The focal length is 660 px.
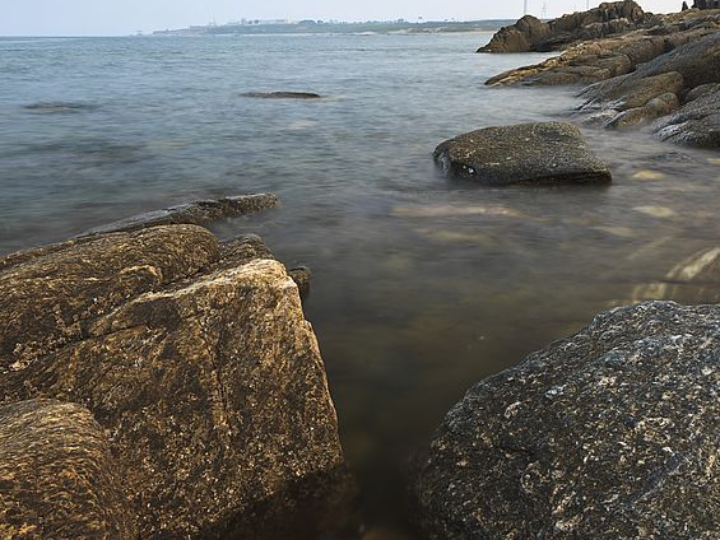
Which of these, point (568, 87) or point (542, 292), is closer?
point (542, 292)

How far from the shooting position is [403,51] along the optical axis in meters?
64.7

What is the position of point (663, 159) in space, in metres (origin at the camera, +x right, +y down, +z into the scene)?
(5.47, -1.98, 11.84)

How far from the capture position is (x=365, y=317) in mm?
5902

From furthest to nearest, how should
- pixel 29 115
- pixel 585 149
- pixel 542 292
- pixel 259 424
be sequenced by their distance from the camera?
1. pixel 29 115
2. pixel 585 149
3. pixel 542 292
4. pixel 259 424

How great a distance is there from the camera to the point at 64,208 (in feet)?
32.2

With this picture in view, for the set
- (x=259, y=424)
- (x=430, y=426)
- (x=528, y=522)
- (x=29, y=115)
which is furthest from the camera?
(x=29, y=115)

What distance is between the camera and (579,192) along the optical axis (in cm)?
968

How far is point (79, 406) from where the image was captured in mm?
2795

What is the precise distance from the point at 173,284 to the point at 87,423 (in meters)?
1.35

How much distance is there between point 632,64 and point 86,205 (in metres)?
25.8

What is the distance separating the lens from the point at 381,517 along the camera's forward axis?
3474 mm

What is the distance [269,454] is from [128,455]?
707 mm

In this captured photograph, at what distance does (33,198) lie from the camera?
10420mm

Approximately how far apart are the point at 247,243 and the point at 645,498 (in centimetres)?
363

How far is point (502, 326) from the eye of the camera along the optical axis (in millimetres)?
5550

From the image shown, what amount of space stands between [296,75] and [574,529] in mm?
35643

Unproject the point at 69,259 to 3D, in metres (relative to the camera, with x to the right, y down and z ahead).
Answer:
(-1.67, -0.06, 3.86)

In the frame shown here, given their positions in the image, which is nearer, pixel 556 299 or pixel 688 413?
pixel 688 413

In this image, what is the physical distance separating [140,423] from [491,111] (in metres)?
19.2

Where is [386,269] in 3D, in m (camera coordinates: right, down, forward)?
(0.29, -0.01, 7.02)

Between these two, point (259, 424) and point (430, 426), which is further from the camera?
point (430, 426)

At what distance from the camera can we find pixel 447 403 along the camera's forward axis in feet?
14.7
